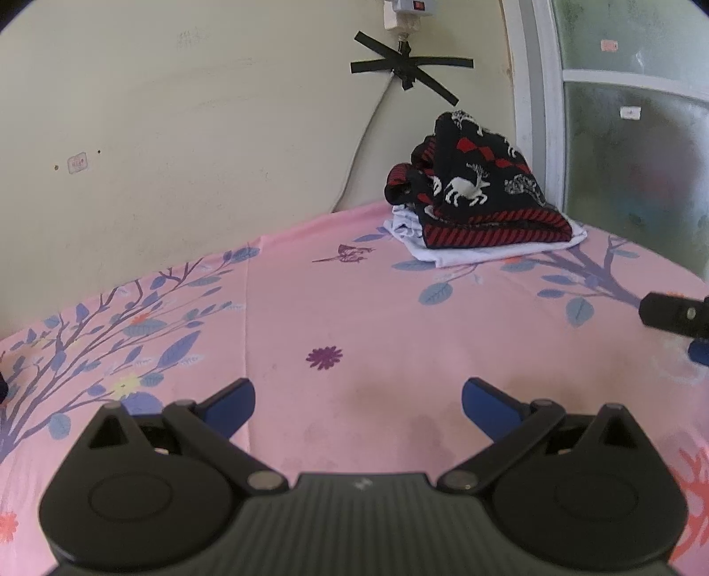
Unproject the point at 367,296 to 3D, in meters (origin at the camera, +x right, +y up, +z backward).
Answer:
(0.002, 0.005, -0.290)

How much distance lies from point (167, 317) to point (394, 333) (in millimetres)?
248

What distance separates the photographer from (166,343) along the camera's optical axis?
0.26 m

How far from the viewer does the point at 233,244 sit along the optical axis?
443 millimetres

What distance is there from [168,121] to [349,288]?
0.34 meters

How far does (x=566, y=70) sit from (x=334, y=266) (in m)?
0.53

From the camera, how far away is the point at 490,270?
0.977ft

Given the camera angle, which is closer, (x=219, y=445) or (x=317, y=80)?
(x=219, y=445)

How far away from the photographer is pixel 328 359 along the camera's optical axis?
22.1 centimetres

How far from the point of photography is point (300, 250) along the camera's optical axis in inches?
16.67

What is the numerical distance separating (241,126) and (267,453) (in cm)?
40.2

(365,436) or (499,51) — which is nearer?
(365,436)

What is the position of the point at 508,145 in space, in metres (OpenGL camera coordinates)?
(0.200, 0.218, -0.386)

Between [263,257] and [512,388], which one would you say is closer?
[512,388]

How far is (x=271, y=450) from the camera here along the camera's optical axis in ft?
0.52

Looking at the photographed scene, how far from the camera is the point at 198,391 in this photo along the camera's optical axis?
0.20m

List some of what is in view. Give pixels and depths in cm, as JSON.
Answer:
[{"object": "folded white cloth", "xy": [479, 251], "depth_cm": 32.0}, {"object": "pink bedsheet", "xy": [336, 310], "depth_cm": 27.4}, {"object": "cream wall", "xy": [177, 133], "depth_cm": 33.9}]

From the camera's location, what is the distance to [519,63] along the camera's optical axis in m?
0.45
